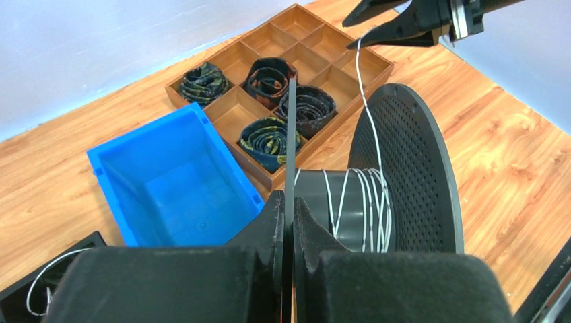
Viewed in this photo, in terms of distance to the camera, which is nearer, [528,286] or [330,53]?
[528,286]

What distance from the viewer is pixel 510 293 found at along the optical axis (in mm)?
422

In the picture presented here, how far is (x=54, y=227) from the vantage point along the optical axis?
16.64 inches

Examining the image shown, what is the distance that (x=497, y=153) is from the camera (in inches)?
21.27

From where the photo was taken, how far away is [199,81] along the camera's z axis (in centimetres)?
49.0

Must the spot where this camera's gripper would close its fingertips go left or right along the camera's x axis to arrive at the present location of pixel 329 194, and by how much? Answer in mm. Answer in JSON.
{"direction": "right", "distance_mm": 23}

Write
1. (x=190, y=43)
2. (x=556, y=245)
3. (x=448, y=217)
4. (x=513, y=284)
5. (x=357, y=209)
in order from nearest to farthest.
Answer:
(x=448, y=217) < (x=357, y=209) < (x=513, y=284) < (x=556, y=245) < (x=190, y=43)

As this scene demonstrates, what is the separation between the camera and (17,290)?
1.028 feet

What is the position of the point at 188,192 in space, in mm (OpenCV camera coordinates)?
(-162, 45, 459)

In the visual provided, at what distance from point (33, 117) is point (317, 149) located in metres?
0.500

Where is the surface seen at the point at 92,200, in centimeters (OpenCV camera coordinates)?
(-30.7, 5.5, 44.5)

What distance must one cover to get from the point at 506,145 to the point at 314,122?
1.287 ft

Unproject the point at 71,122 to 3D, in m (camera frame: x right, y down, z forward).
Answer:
(-0.388, -0.075, 0.509)

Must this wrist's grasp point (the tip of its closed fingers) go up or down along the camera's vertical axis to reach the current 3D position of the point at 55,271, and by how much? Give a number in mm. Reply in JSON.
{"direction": "down", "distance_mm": 106}

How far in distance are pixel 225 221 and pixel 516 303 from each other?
44.1cm

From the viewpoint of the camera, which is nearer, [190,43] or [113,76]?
[113,76]

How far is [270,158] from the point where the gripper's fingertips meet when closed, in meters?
0.280

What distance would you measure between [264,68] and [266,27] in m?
0.150

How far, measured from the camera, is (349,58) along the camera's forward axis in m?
0.600

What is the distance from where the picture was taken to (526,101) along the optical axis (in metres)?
0.667

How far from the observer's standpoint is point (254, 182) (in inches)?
18.83

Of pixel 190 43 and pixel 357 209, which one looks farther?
pixel 190 43

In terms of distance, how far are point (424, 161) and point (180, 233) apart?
0.386m

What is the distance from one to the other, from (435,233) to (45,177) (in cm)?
56.3

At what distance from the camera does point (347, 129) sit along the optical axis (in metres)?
0.543

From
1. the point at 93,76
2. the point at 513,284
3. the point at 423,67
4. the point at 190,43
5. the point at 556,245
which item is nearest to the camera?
the point at 513,284

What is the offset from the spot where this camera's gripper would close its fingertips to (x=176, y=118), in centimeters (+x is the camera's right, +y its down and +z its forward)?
(-15.5, -8.2, 24.6)
